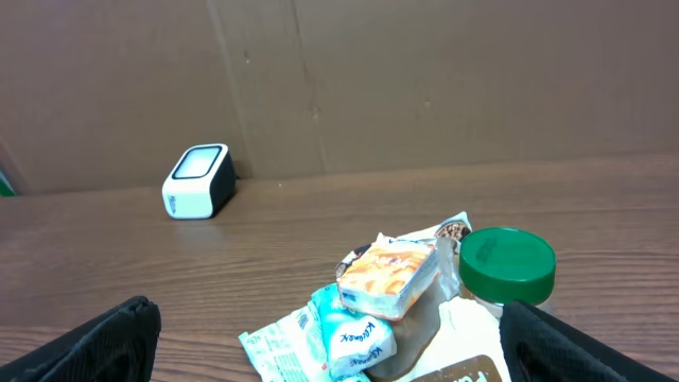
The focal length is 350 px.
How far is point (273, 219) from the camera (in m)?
0.527
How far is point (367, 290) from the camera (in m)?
0.238
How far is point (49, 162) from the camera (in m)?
0.790
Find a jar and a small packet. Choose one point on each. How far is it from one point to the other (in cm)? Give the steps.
Jar: at (507, 258), depth ≈ 24.6 cm
Small packet: at (359, 343), depth ≈ 23.2 cm
Gap in the image plane ≈ 12.1 cm
Depth gap = 24.6 - 23.2 = 1.4 cm
Straight-line distance = √(gap in the image plane² + depth gap²) = √(12.1² + 1.4²) = 12.2 cm
